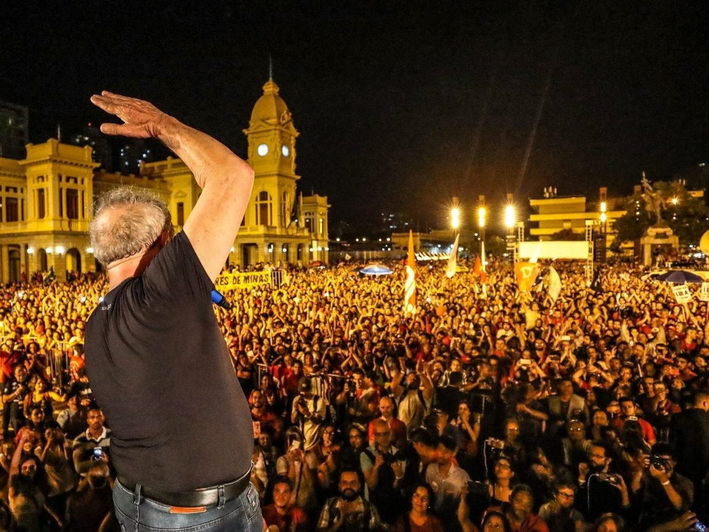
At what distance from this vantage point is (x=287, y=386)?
7810mm

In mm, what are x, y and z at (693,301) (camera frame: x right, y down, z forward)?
(8970, 952, 14544)

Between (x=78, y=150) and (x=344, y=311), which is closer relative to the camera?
(x=344, y=311)

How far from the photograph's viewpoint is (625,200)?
250 feet

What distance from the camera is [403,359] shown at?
888 centimetres

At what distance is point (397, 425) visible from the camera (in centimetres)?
562

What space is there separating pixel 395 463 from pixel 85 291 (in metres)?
18.7

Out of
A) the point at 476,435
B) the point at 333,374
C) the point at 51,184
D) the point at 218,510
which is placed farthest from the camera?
the point at 51,184

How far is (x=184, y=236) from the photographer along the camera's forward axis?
1442 millimetres

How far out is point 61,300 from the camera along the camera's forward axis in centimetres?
1807

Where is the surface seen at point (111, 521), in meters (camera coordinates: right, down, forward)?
(-1.73, 1.83, 3.96)

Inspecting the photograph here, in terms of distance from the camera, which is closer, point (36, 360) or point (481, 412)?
point (481, 412)

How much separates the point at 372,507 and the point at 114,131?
3641mm

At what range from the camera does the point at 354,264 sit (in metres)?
41.9

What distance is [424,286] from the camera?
20899 millimetres

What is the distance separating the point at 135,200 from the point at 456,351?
7505 mm

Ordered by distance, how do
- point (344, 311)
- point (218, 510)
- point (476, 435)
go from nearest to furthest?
1. point (218, 510)
2. point (476, 435)
3. point (344, 311)

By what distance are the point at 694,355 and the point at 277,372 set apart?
6.56m

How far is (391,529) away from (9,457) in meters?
3.45

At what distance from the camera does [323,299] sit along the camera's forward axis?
58.7ft

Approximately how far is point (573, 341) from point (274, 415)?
576 centimetres

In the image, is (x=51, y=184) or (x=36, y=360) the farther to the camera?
(x=51, y=184)

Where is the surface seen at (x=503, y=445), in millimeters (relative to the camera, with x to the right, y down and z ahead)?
(1438, 1734, 5323)
